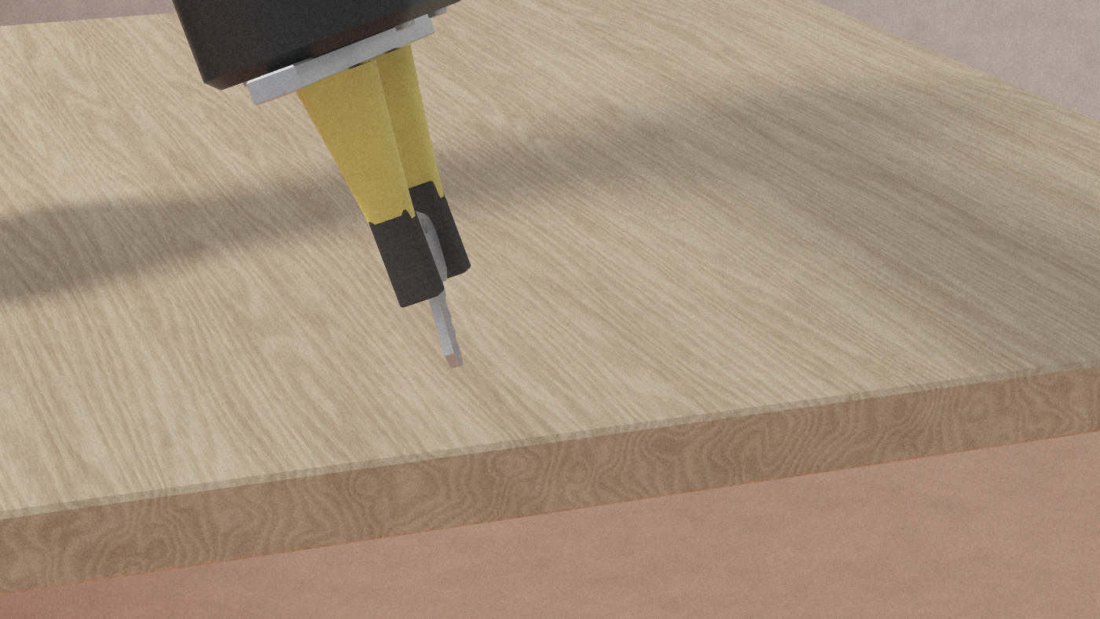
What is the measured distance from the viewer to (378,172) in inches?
24.08

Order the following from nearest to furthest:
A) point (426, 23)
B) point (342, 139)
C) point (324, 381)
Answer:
point (342, 139)
point (426, 23)
point (324, 381)

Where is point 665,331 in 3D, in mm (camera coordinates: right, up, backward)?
(44, -8, -954)

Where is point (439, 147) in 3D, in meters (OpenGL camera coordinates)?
(-0.055, 0.080, -1.222)

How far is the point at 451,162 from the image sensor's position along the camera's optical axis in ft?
3.916

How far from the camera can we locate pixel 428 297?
617mm

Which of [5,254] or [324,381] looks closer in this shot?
[324,381]

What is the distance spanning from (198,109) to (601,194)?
27.0 centimetres

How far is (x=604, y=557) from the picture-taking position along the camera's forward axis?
2.730 m

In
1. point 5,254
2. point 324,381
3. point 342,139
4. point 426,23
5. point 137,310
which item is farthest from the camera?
point 5,254

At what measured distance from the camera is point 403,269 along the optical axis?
61.7cm

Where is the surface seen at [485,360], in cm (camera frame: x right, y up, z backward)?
(-2.4, -1.9, -92.3)

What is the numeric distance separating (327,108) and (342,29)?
36 mm

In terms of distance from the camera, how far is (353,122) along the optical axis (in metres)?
0.609

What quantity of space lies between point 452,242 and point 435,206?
1.0cm

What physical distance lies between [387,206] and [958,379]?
0.347 meters

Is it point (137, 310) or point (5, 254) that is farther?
point (5, 254)

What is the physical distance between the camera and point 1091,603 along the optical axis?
2.607 meters

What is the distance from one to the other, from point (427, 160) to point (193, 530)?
0.221 meters

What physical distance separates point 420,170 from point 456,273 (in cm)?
2.9

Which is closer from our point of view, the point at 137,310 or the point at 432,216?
the point at 432,216

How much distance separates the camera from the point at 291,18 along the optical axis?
0.575m

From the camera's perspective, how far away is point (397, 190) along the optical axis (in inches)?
24.12
